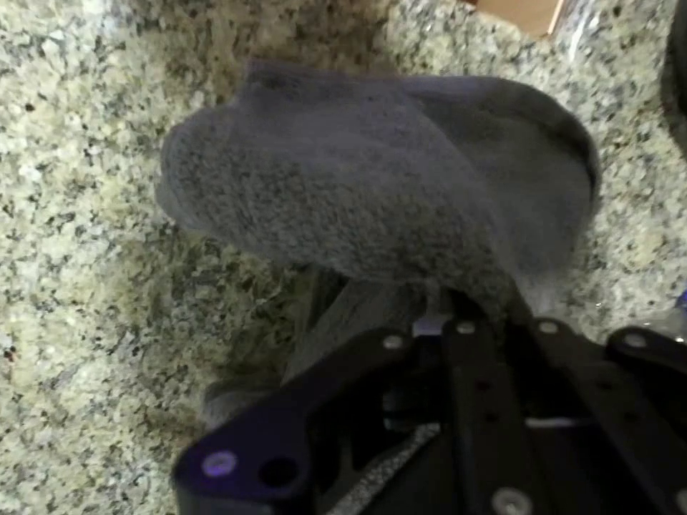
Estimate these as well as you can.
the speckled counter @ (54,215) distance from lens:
13.9 inches.
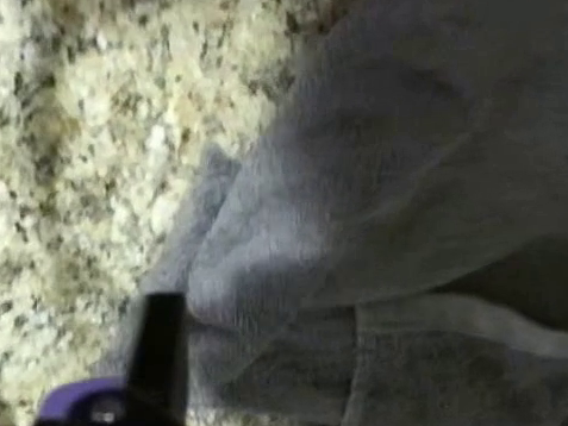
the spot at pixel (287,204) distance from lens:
14.6 inches.
